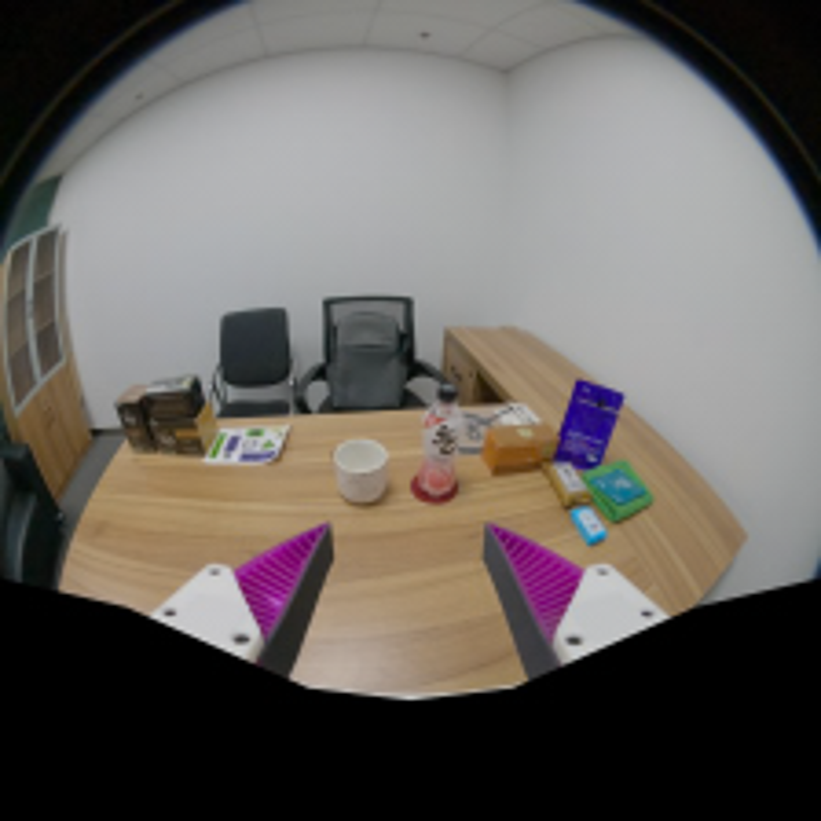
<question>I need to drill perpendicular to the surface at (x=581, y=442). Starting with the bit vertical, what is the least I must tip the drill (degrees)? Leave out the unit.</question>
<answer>67</answer>
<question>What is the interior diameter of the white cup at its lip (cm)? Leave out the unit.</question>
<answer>8.3</answer>
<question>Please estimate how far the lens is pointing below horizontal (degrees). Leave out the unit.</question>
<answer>31</answer>
